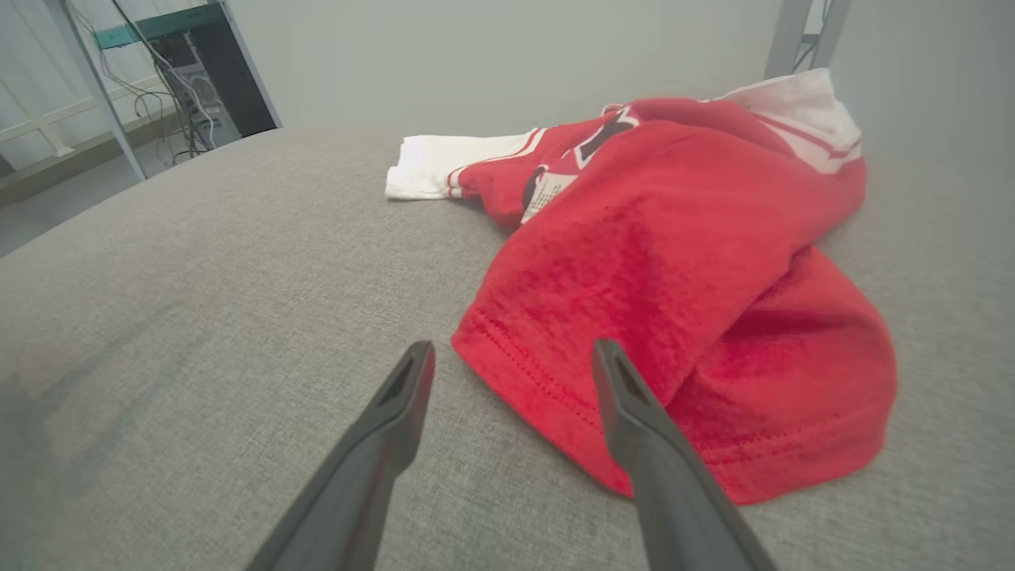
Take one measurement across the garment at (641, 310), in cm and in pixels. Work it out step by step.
True size ≈ 13.2 cm
Edges: (453, 343), (844, 276)
Size in the image = √((844 − 453)² + (343 − 276)²) = 397 px
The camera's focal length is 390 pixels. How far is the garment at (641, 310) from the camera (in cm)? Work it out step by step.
Depth = focal length × true size ÷ size in the image = 390 × 13.2 ÷ 397 = 13.0 cm
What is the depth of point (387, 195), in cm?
26.7
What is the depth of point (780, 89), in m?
0.23
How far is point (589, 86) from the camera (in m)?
0.58
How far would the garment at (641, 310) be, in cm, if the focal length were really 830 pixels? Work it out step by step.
Depth = focal length × true size ÷ size in the image = 830 × 13.2 ÷ 397 = 27.6 cm
